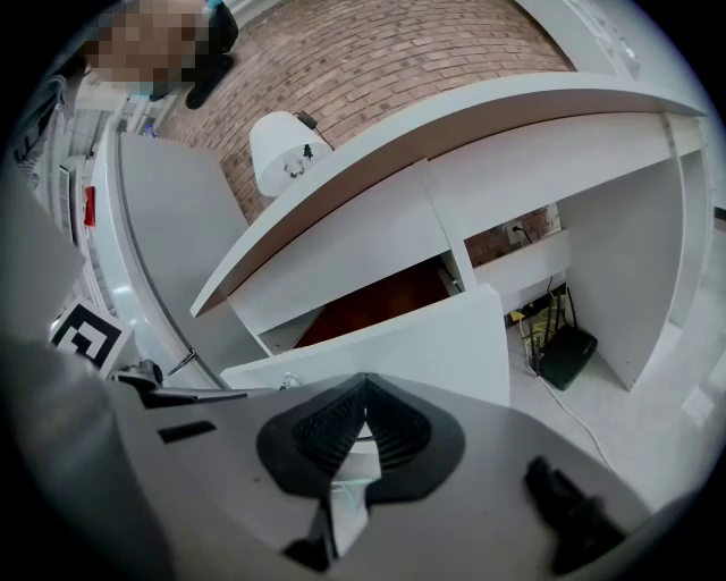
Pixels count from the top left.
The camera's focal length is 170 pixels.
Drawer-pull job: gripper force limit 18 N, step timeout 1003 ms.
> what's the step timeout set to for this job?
The step timeout is set to 1003 ms.
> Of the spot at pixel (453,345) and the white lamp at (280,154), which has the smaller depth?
The spot at pixel (453,345)
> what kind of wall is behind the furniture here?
It's a brick wall or brick-patterned surface in reddish-brown tones.
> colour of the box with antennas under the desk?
black
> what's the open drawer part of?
the white desk
